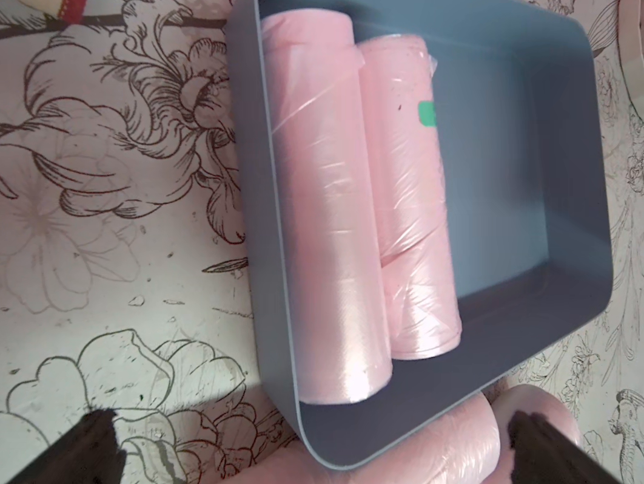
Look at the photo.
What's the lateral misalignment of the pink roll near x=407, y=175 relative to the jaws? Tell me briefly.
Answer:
Looks like 1.4 inches to the right.
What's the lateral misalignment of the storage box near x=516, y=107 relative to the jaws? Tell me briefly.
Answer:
Looks like 5.7 inches to the right.
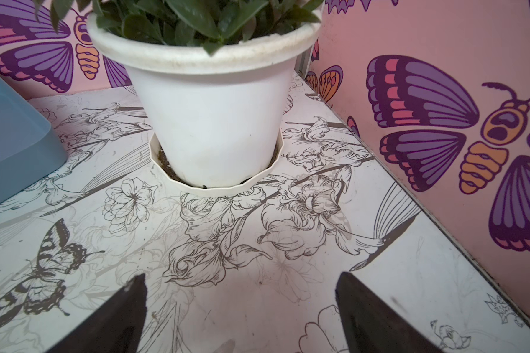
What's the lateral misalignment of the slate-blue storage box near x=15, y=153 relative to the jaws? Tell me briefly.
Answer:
Looks like 9.0 inches to the left.
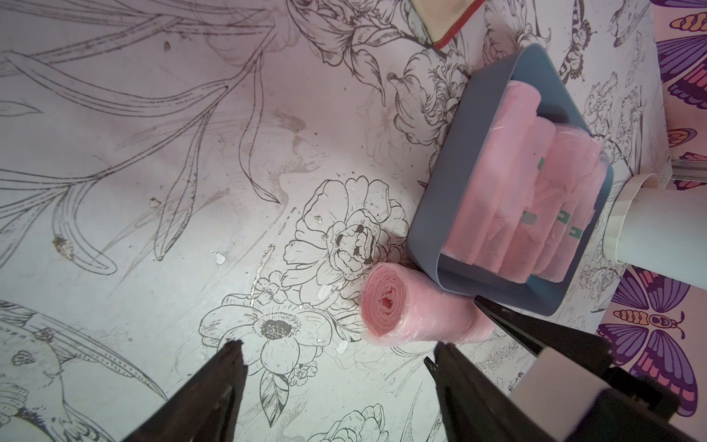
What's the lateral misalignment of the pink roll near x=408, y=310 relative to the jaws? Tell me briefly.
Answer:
Looks like 1.8 inches to the right.
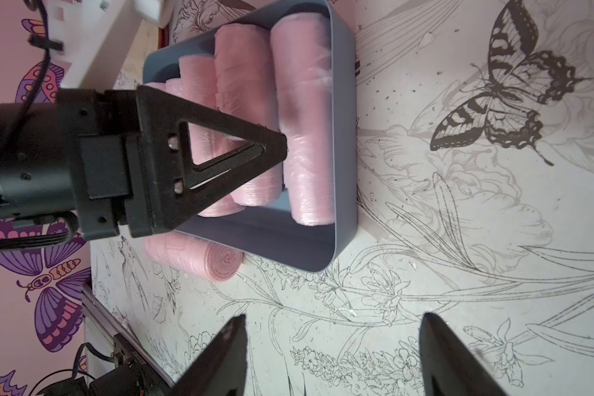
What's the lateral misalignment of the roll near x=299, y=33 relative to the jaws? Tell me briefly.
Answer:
Looks like 1.0 inches to the left.
